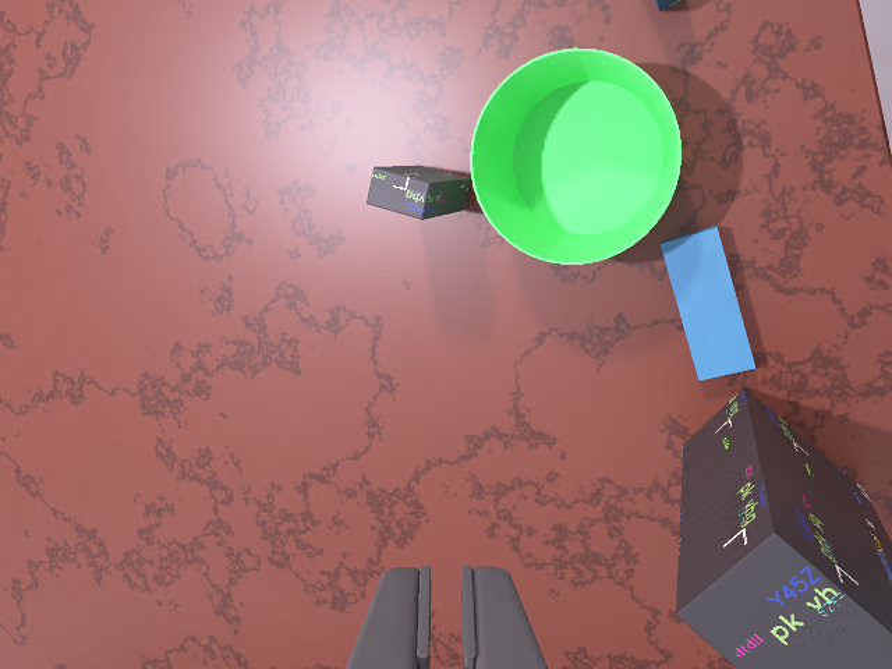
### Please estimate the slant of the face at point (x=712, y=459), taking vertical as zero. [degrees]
0°

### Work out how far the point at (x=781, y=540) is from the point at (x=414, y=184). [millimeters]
244 millimetres

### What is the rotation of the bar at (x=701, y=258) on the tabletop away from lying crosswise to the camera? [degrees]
71°

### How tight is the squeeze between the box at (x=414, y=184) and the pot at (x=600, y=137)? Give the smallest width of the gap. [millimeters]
17 millimetres

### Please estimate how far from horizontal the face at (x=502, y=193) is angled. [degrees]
78°

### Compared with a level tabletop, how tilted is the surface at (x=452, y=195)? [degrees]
90°

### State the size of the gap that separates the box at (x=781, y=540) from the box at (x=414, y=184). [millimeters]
199 millimetres

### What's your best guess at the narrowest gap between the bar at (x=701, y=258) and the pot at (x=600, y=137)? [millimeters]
17 millimetres

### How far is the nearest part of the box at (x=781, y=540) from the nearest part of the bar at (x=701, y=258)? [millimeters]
13 millimetres

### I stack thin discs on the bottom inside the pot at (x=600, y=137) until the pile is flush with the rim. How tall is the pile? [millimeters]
56 millimetres

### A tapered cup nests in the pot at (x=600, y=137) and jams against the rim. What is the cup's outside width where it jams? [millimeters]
107 millimetres

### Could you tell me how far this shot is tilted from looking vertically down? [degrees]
22°

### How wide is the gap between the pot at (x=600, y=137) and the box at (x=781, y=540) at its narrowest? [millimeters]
109 millimetres

